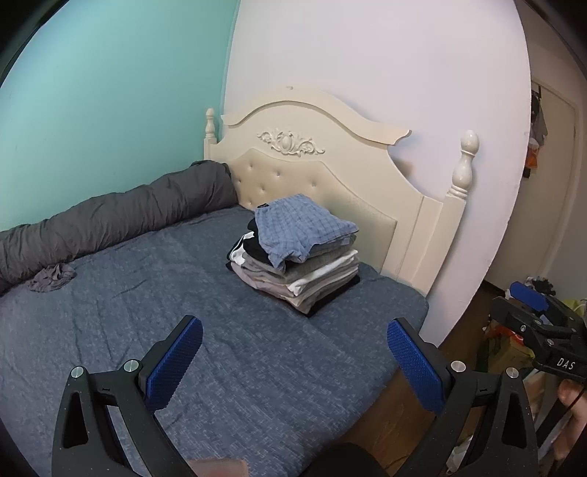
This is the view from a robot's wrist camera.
**What's the distance from my viewpoint to the rolled grey duvet at (109, 220)?**
30.2 inches

**Relative to the camera, is the spot at pixel (232, 144) nearer than the cream headboard at (330, 165)?**
No

**What depth does the camera see the blue bedsheet at (147, 293) at?**
24.1 inches

**What's the length of the vector from the blue bedsheet at (147, 293) to the rolled grey duvet at (109, 220)?**
18.9 inches

**Which one is closer up, the spot at pixel (117, 156) or the spot at pixel (216, 152)?**
The spot at pixel (117, 156)

**the camera and the spot at pixel (112, 342) less than 10 inches apart?**
No

**Depth reading at the spot at pixel (425, 82)?**
19.2 inches

